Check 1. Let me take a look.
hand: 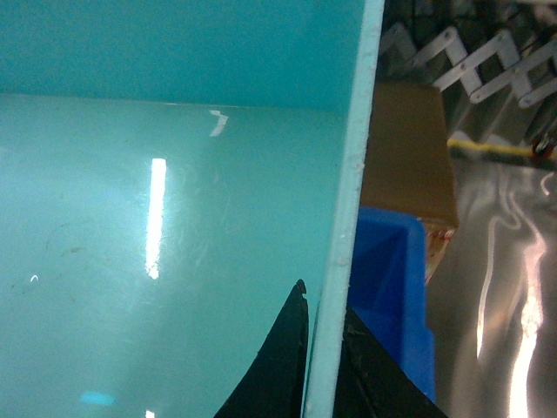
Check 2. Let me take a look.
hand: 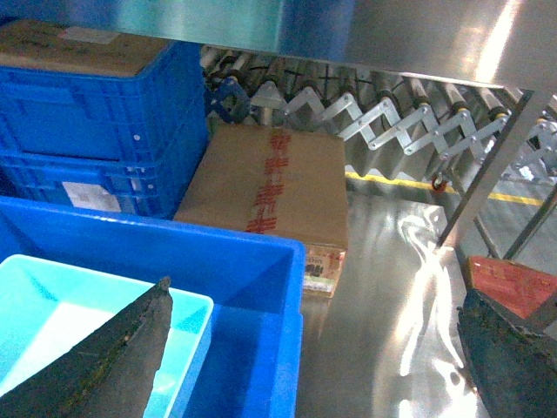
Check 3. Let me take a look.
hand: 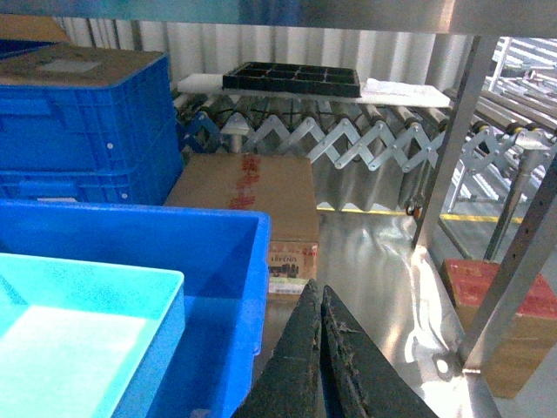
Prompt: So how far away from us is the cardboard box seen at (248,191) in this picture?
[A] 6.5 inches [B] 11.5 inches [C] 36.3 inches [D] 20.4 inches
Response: C

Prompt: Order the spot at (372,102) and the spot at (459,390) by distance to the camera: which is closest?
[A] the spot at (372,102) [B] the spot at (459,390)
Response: B

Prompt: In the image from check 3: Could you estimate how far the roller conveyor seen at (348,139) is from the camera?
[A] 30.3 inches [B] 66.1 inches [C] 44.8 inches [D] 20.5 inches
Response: C

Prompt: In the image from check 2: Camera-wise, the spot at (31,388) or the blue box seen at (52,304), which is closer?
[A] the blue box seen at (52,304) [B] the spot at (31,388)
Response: B

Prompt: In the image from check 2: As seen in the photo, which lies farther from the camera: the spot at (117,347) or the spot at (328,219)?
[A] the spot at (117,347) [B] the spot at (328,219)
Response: B

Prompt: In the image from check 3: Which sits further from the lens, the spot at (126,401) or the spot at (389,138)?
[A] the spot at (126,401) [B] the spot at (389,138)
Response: B

